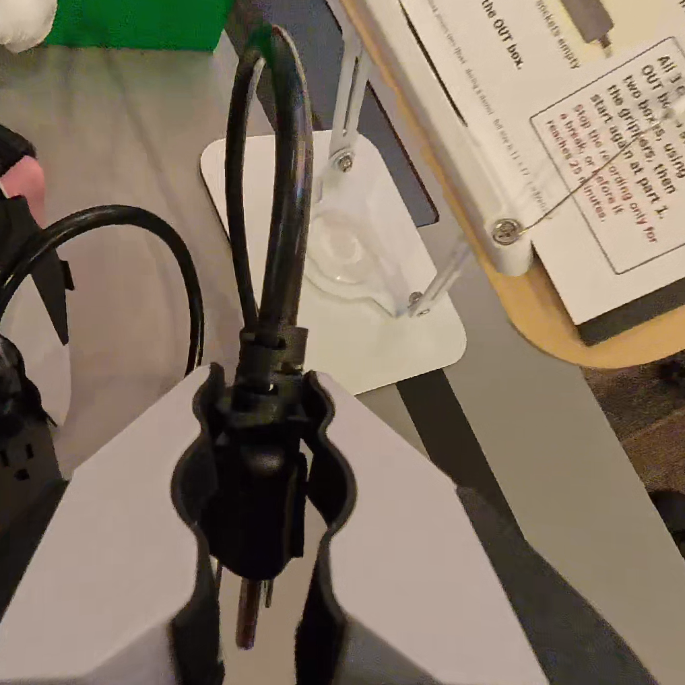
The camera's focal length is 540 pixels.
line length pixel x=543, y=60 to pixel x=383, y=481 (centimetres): 25
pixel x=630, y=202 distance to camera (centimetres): 27
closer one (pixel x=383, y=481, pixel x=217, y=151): pixel x=383, y=481
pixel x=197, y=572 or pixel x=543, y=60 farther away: pixel x=543, y=60
